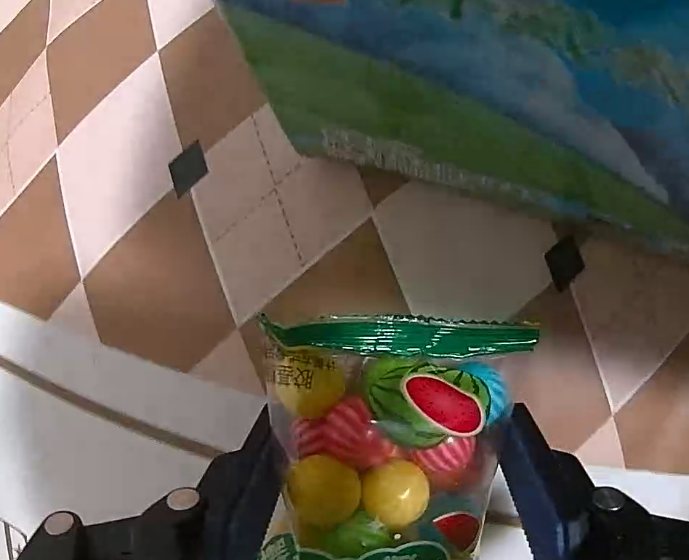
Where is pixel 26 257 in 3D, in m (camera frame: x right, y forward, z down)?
(-0.135, 0.154, -0.010)

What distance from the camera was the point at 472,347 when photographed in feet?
0.303

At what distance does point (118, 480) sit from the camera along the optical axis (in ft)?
0.463

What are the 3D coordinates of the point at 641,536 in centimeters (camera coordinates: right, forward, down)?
(5.1, 5.6, 4.5)

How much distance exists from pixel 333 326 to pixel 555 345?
8.8cm

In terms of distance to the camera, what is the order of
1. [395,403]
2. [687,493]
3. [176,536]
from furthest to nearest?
[687,493] → [395,403] → [176,536]

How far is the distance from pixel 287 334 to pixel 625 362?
0.123 m

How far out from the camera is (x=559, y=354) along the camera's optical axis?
139 millimetres

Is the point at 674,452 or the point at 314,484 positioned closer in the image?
the point at 314,484

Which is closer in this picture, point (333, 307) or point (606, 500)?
point (606, 500)

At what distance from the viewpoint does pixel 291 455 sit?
9.3cm

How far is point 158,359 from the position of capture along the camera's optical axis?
0.145 meters

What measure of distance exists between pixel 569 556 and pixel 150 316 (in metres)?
0.142

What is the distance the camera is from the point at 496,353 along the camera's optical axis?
9.5cm

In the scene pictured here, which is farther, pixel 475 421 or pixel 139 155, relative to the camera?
pixel 139 155

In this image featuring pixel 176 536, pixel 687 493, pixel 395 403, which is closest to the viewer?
pixel 176 536

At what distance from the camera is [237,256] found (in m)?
0.146

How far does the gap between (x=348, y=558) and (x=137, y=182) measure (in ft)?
0.459

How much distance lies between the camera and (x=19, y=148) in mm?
156

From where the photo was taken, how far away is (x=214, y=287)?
146 millimetres

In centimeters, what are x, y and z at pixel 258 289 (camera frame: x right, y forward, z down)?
(-2.8, 14.5, 0.3)

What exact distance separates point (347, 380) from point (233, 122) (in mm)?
105

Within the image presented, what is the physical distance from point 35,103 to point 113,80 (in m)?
0.046
